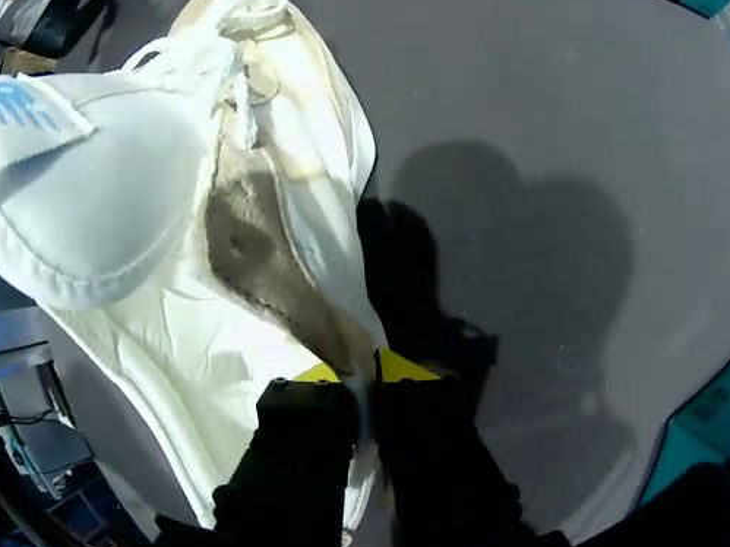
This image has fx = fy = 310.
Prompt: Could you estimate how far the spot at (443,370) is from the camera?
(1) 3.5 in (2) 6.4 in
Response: 2

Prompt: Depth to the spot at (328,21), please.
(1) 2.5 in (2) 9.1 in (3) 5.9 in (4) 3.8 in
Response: 3

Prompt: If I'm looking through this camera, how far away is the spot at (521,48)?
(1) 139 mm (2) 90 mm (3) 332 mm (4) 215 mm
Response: 1

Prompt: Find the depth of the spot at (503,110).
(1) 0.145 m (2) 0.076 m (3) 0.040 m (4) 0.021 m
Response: 1

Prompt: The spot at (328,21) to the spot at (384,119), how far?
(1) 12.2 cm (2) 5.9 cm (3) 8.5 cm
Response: 3

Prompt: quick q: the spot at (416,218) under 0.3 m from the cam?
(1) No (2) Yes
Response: 2

